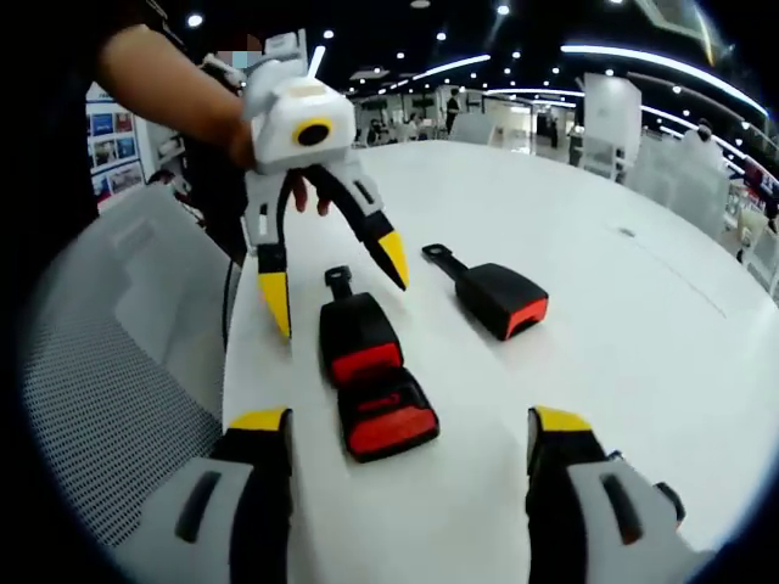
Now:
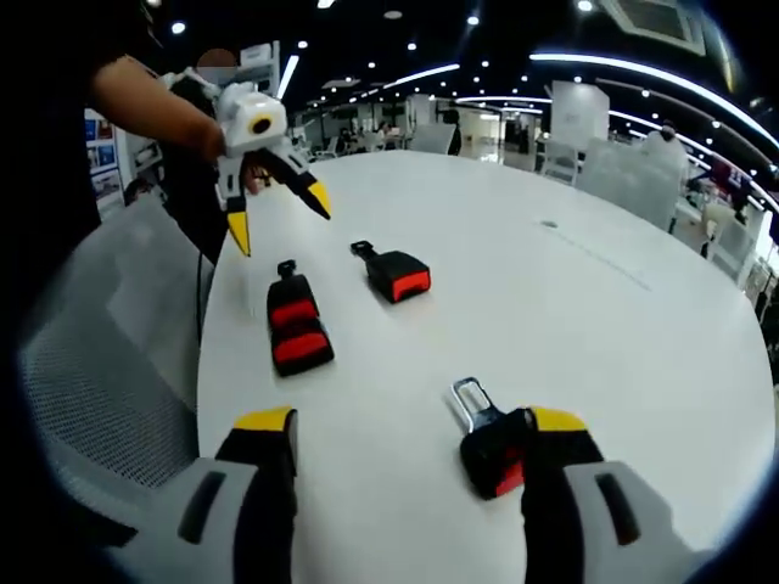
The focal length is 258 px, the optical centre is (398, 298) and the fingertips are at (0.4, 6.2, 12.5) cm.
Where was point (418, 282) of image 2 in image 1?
[535, 312]
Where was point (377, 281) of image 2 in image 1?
[479, 309]
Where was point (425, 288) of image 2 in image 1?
[540, 318]
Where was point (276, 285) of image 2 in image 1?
[331, 309]
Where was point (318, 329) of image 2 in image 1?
[416, 395]
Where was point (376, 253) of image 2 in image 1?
[463, 265]
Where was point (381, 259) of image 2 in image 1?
[478, 277]
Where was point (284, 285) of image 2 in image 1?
[343, 311]
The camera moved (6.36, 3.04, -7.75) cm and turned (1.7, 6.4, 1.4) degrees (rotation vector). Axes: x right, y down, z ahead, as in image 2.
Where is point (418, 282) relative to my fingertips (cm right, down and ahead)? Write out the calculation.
Same point in image 1: (535, 312)
Lens distortion: too large to triangulate
Depth ~ 26.6 cm
Right of the camera = (x - centre x) * depth / focal length = (418 - 398) * 26.6 / 258 = 2.1 cm
Down from the camera = (y - centre y) * depth / focal length = (282 - 298) * 26.6 / 258 = -1.6 cm
Offset = (right, down, depth) - fingertips = (2.1, -1.6, 26.6) - (0.4, 6.2, 12.5) = (1.7, -7.8, 14.1) cm
Would the fingertips close on that exact spot? no
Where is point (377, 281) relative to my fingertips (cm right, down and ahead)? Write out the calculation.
Same point in image 1: (479, 309)
Lens distortion: small
Corrected for the turn = (479, 309) rotated by (-1.7, -6.4, -1.4) degrees = (449, 315)
Disparity in x = 449 - 377 = 72 px
Pixels from centre = 449 - 398 = 51 px
Depth = (focal length * move right - pixels from centre * move ahead) / disparity = (258 * 6.36 - 51 * (-7.75)) / 72 = (1640.88 - (-395.25)) / 72 = 2036.13 / 72 = 28.3 cm
Right of the camera = (x - centre x) * depth / focal length = (377 - 398) * 28.3 / 258 = -2.3 cm
Down from the camera = (y - centre y) * depth / focal length = (281 - 298) * 28.3 / 258 = -1.9 cm
Offset = (right, down, depth) - fingertips = (-2.3, -1.9, 28.3) - (0.4, 6.2, 12.5) = (-2.7, -8.1, 15.8) cm
Would the fingertips close on that exact spot? no
